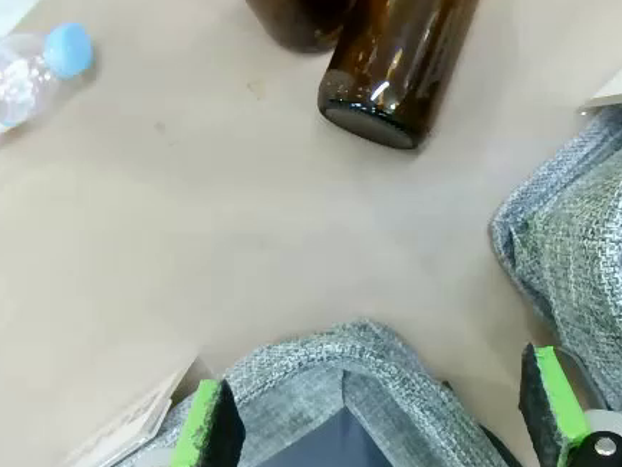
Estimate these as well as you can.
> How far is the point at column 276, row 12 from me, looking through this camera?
From the viewpoint of this photo, the point at column 276, row 12 is 22.8 cm away.
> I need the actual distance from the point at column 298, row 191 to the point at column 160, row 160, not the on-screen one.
From the point at column 298, row 191 to the point at column 160, row 160 it is 8.5 cm.
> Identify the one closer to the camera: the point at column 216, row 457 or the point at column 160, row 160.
Comparing how far the point at column 216, row 457 and the point at column 160, row 160 are from the camera, the nearer is the point at column 216, row 457.
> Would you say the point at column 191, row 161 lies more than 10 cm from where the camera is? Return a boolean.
true
